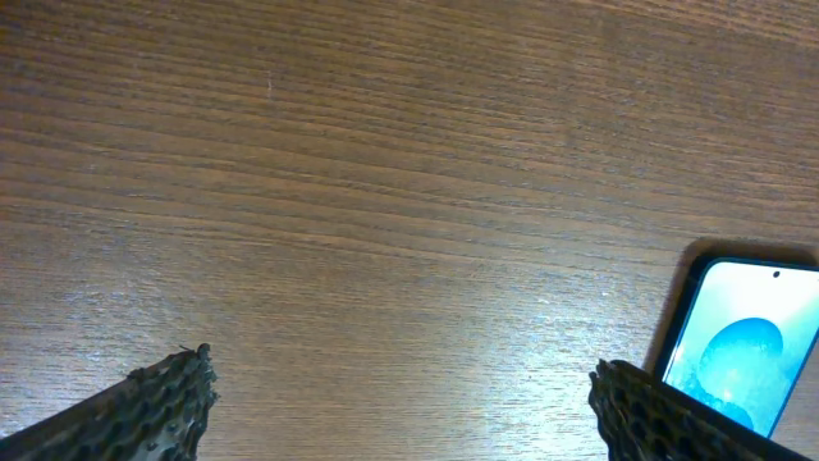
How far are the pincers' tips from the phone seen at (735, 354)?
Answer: 0.199 m
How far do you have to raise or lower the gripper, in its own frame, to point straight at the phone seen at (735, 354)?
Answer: down by 0.074 m
